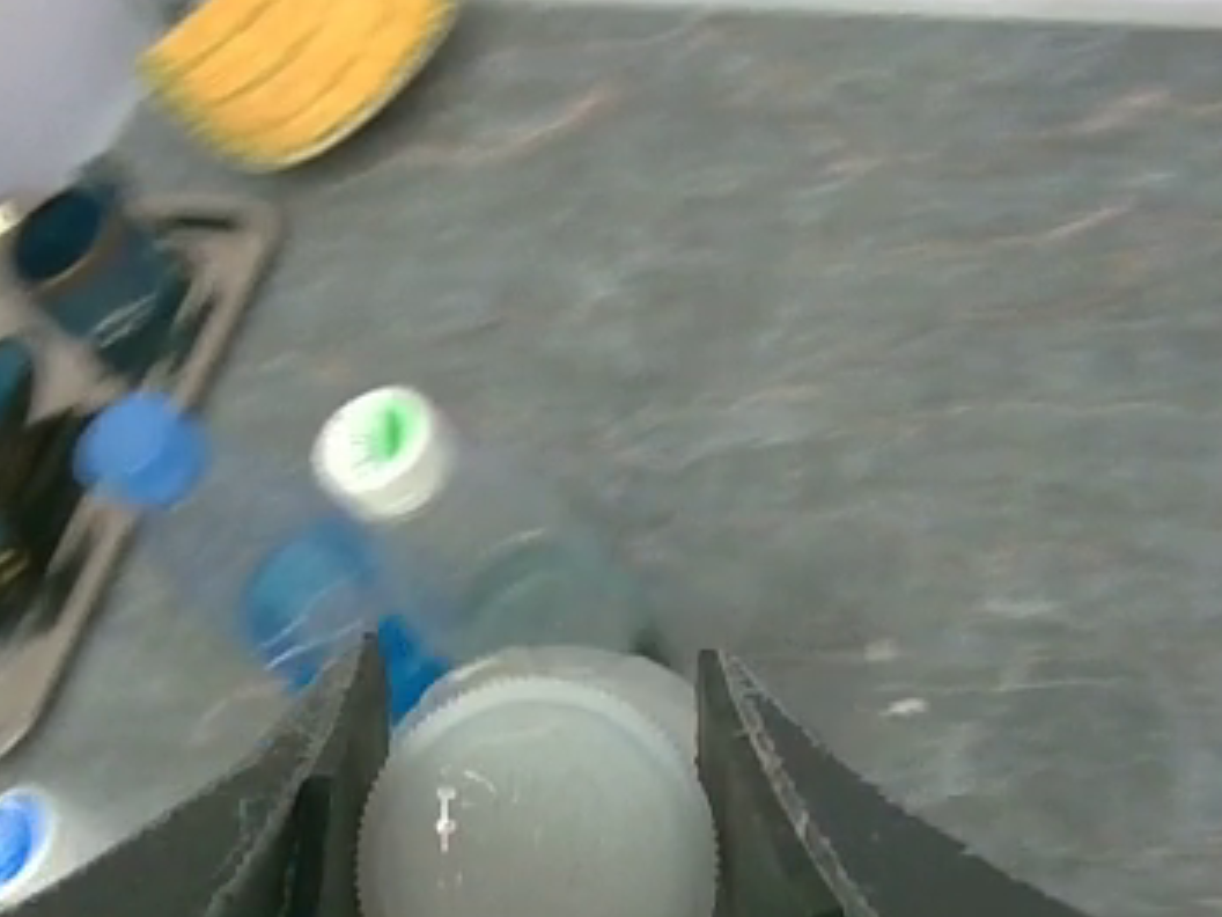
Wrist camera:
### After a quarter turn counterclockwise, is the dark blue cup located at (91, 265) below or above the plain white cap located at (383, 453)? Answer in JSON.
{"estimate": "below"}

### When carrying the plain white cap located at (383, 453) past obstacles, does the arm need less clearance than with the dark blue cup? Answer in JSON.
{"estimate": "yes"}

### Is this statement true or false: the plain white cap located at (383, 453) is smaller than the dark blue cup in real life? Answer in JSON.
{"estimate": "true"}

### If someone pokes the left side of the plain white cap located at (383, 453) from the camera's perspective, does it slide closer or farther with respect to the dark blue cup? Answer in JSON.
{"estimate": "farther"}

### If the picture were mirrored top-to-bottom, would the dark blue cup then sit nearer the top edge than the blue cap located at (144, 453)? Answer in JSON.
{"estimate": "no"}

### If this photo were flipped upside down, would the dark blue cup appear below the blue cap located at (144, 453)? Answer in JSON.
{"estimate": "yes"}

